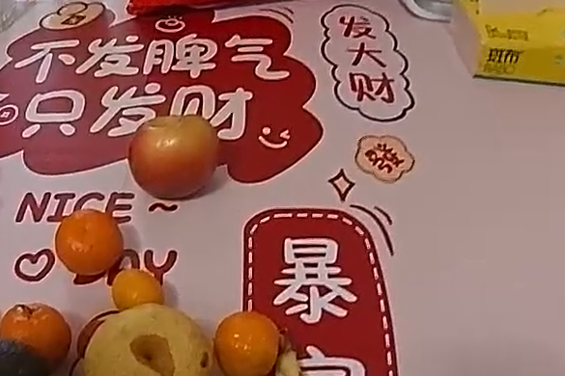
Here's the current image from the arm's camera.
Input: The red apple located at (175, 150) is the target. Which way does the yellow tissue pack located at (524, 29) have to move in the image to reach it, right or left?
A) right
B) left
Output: B
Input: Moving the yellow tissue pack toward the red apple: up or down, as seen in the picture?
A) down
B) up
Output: A
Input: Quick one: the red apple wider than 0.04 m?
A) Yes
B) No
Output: A
